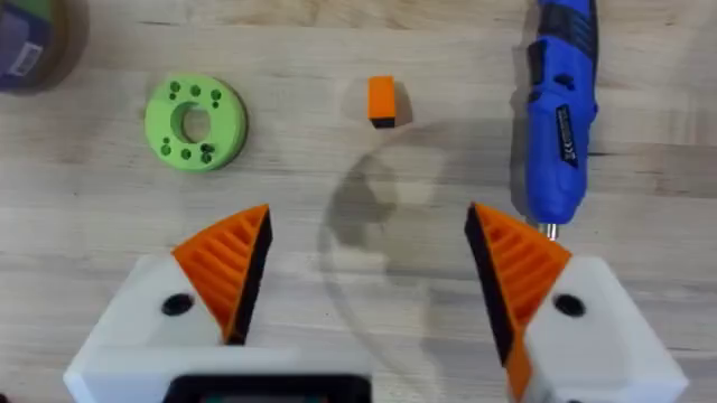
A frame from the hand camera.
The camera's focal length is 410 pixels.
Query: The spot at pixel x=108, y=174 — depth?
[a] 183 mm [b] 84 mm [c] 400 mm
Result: c
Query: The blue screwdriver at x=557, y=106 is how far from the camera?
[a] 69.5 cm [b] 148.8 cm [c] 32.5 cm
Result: c
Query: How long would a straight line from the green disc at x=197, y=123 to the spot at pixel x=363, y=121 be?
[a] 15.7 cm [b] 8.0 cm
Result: a
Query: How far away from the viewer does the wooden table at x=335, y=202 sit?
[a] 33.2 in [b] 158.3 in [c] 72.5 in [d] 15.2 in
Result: d
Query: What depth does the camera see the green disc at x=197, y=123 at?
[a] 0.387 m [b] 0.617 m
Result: a
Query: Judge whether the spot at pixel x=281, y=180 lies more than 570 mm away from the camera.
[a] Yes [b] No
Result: b
